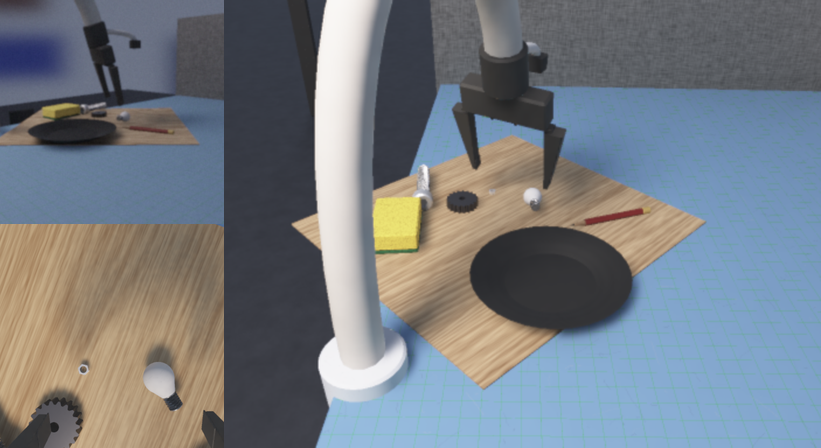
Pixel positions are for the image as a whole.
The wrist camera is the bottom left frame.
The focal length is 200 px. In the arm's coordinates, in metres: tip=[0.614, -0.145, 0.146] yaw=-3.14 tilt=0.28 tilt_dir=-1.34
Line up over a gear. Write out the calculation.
Gear: pixel (64, 420)
Where the gripper would land: (130, 396)
Gap right in the picture ≈ -0.061 m
Gap up in the picture ≈ -0.018 m
Picture right, in the arm's axes = (cos(yaw), sin(yaw)) = (cos(-3.14), sin(-3.14)) = (-1.000, -0.002)
Picture up, in the arm's axes = (-sin(yaw), cos(yaw)) = (0.002, -1.000)
Move = gap right · picture right + gap up · picture up = -0.061 · (-1.000, -0.002) + (-0.018) · (0.002, -1.000) = (0.061, 0.018) m
Target = tip + move = (0.614, -0.145) + (0.061, 0.018) = (0.675, -0.127) m
Distance to move = √(0.061² + 0.018²) = 0.064 m
Lined up before moving (within 0.02 m)? 0.064 ≥ 0.02, so no
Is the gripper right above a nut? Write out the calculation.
Nut: pixel (81, 370)
Where the gripper would land: (130, 396)
Gap right in the picture ≈ -0.048 m
Gap up in the picture ≈ 0.027 m
Picture right, in the arm's axes = (cos(yaw), sin(yaw)) = (cos(-3.14), sin(-3.14)) = (-1.000, -0.002)
Picture up, in the arm's axes = (-sin(yaw), cos(yaw)) = (0.002, -1.000)
Move = gap right · picture right + gap up · picture up = -0.048 · (-1.000, -0.002) + 0.027 · (0.002, -1.000) = (0.048, -0.027) m
Target = tip + move = (0.614, -0.145) + (0.048, -0.027) = (0.662, -0.172) m
Distance to move = √(0.048² + (-0.027)²) = 0.055 m
Lined up (within 0.02 m)? 0.055 ≥ 0.02, so no
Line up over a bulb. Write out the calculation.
Bulb: pixel (162, 384)
Where the gripper would land: (130, 396)
Gap right in the picture ≈ 0.029 m
Gap up in the picture ≈ 0.020 m
Picture right, in the arm's axes = (cos(yaw), sin(yaw)) = (cos(-3.14), sin(-3.14)) = (-1.000, -0.002)
Picture up, in the arm's axes = (-sin(yaw), cos(yaw)) = (0.002, -1.000)
Move = gap right · picture right + gap up · picture up = 0.029 · (-1.000, -0.002) + 0.020 · (0.002, -1.000) = (-0.029, -0.020) m
Target = tip + move = (0.614, -0.145) + (-0.029, -0.020) = (0.585, -0.165) m
Distance to move = √((-0.029)² + (-0.020)²) = 0.035 m
Lined up before moving (within 0.02 m)? 0.035 ≥ 0.02, so no
